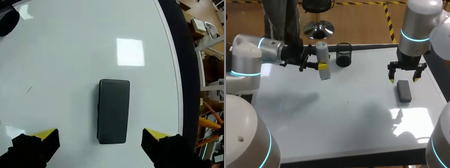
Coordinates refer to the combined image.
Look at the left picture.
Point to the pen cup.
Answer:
(1, 19)

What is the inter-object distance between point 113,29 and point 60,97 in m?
0.18

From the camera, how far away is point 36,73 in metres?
0.20

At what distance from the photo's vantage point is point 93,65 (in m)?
0.22

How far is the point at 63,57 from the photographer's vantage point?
0.21 meters

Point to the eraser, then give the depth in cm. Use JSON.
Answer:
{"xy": [113, 105], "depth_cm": 17.7}

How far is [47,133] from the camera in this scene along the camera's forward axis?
80 mm

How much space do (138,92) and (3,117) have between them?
31.6 cm

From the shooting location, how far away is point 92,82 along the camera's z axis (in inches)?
8.59

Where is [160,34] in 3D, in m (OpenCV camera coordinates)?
(0.124, -0.124, 0.258)

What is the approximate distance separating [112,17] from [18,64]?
237 mm

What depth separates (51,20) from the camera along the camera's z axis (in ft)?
0.70

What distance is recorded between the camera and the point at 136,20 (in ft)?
0.82

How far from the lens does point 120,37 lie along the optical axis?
23.7 cm

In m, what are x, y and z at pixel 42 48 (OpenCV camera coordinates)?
(-0.142, -0.077, 0.205)

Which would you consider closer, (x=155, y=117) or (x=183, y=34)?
(x=155, y=117)

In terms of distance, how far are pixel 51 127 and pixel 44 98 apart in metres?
0.06

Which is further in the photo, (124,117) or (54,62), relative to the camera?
(54,62)

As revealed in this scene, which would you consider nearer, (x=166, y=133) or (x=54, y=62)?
(x=54, y=62)
